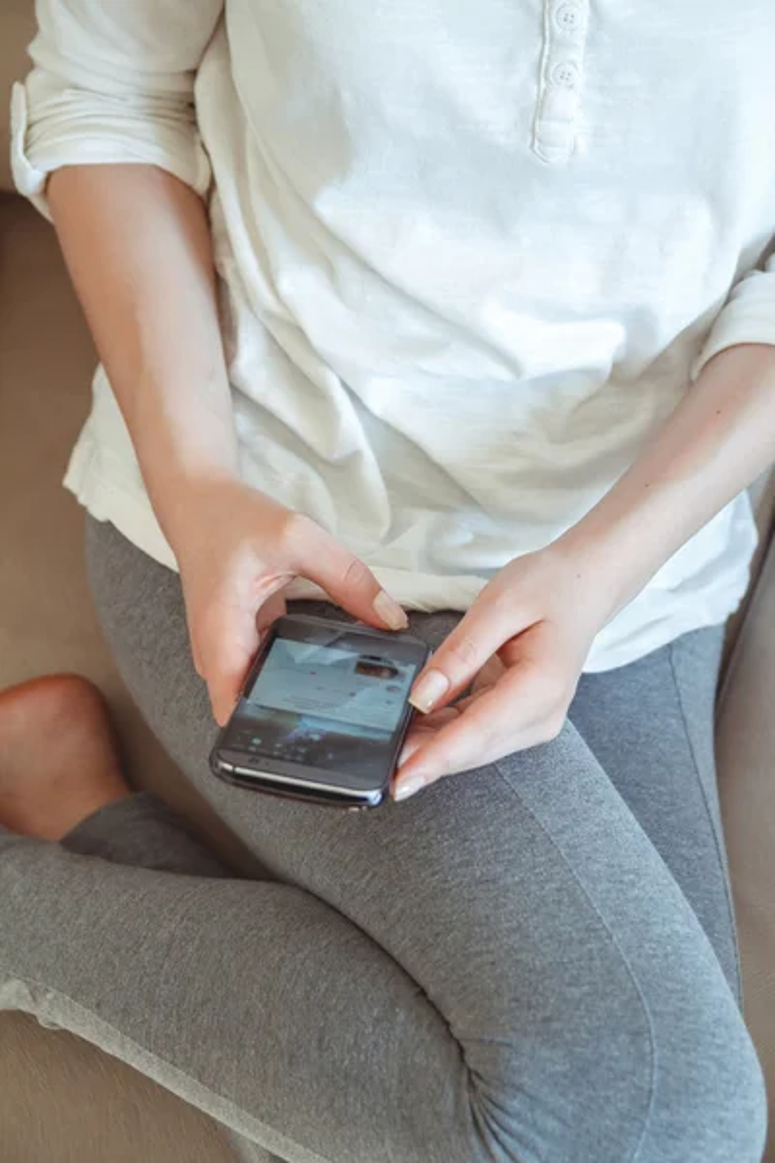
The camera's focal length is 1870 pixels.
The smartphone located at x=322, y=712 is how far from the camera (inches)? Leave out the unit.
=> 37.6
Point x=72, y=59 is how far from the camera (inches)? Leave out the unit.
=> 43.5
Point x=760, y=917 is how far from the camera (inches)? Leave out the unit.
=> 46.9
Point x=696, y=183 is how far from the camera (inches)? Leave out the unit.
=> 39.9
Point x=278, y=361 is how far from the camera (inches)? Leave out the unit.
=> 44.0
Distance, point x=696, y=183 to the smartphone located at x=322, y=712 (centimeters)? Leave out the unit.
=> 35.1
